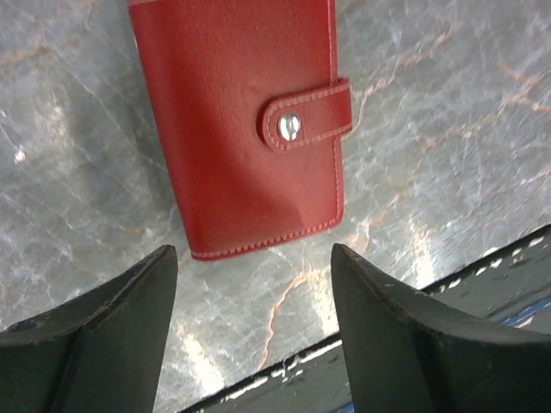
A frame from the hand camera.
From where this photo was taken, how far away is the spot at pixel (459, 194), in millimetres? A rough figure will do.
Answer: 219 mm
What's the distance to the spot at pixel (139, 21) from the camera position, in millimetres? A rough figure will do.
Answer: 123 mm
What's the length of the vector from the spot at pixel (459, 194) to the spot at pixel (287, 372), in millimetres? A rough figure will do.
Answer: 146 mm
